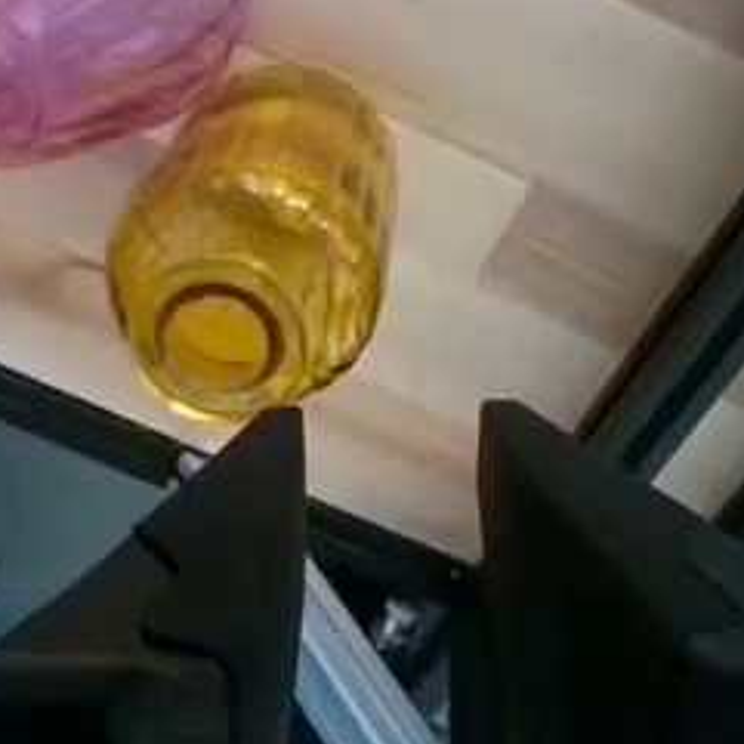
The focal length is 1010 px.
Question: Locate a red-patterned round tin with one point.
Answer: Not found.

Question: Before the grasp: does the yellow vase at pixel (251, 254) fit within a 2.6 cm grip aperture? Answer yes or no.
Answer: No.

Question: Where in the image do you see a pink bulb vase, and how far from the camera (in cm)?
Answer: (7, 41), 17 cm

